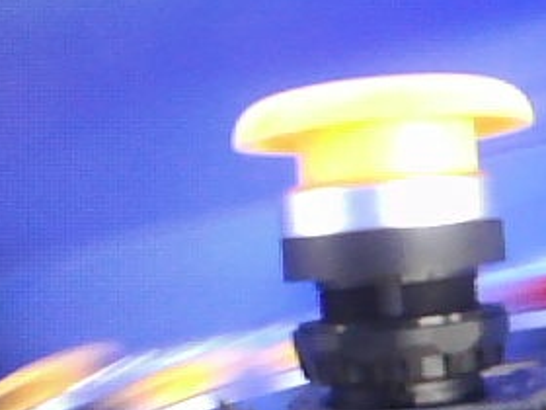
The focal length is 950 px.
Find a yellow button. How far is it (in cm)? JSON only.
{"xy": [363, 129], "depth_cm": 11.4}
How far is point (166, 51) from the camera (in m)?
0.268
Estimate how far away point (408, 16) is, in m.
0.289
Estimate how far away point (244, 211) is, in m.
0.368
